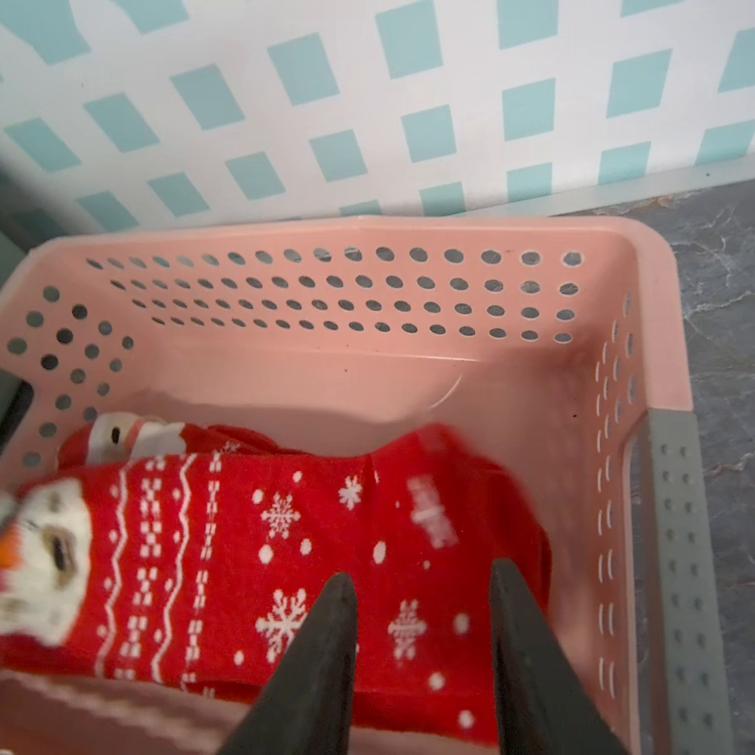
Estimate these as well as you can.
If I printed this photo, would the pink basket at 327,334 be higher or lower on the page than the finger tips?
higher

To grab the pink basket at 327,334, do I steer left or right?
left

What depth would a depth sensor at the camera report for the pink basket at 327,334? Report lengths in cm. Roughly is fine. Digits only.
24

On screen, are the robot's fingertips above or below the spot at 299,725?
above

